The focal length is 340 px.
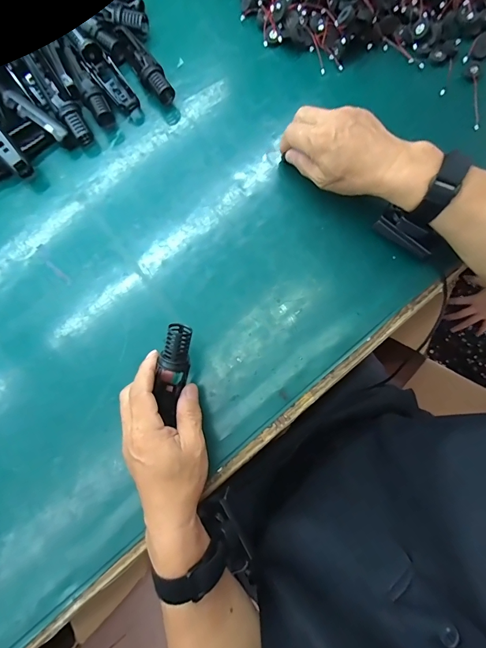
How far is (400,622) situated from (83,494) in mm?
301

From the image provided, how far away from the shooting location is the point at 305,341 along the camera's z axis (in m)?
0.382

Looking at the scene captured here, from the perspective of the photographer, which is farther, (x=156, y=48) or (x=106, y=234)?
(x=156, y=48)

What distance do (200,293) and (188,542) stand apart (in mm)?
247

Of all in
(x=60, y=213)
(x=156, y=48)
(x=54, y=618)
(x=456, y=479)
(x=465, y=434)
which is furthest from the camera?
(x=156, y=48)

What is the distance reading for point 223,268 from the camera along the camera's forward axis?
39.7 cm

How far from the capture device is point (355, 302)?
389mm

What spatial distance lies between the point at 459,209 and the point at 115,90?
1.451 feet

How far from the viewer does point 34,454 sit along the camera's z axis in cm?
36.1

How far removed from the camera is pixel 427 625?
0.627 ft

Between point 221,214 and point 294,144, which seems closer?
point 294,144

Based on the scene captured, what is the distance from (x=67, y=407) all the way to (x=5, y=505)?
0.110 meters

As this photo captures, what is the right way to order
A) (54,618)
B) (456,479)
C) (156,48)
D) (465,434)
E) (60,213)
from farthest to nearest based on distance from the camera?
(156,48) → (60,213) → (54,618) → (465,434) → (456,479)

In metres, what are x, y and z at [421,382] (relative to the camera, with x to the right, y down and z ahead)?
(0.429, 0.139, 0.811)

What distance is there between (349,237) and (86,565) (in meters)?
0.455

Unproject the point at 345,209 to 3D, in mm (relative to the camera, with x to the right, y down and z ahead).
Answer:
(123, -137, 405)

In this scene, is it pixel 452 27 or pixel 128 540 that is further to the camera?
pixel 452 27

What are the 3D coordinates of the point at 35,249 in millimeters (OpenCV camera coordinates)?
(-251, -90, 409)

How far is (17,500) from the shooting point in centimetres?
34.9

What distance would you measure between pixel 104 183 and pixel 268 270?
23.4cm

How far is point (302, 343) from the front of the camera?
0.381 m

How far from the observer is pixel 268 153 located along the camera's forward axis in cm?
43.2

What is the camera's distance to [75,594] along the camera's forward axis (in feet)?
1.121
